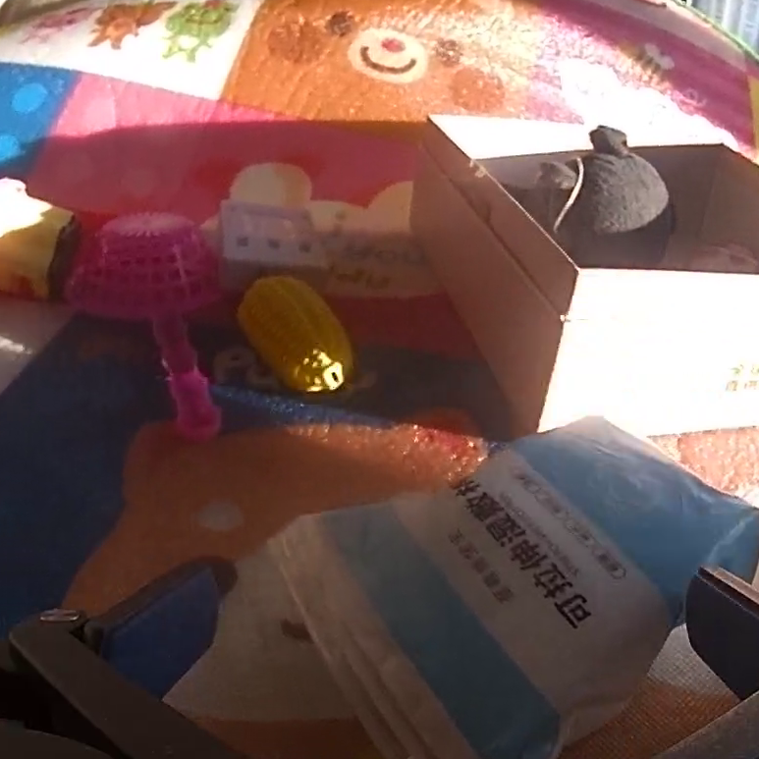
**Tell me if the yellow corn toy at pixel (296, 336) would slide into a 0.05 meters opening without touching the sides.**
Yes.

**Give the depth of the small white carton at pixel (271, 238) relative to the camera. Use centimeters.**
Close to 33.7 centimeters.

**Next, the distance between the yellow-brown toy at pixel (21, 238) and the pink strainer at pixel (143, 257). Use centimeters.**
Straight line: 5.9 centimeters.

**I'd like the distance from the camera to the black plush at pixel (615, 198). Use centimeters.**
Somewhere near 33.4 centimeters.

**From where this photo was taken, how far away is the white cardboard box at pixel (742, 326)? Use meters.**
It's 0.268 meters away.

